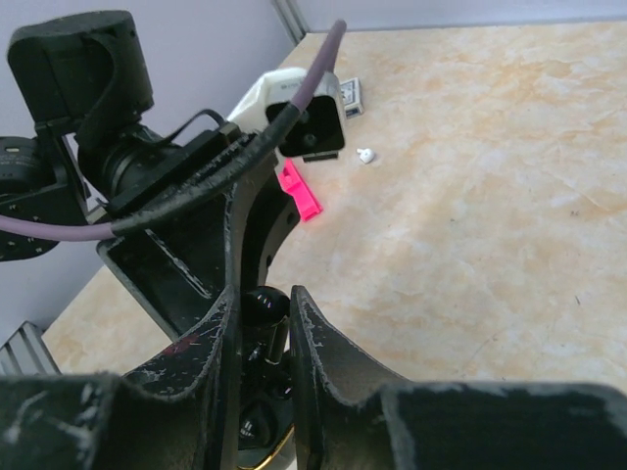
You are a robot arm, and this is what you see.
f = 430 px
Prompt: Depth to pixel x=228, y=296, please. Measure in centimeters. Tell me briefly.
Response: 13.1 cm from the camera.

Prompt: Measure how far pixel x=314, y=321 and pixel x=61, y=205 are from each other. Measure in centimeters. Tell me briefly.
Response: Just about 19.9 cm.

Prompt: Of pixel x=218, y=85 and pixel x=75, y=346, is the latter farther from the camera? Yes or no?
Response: No.

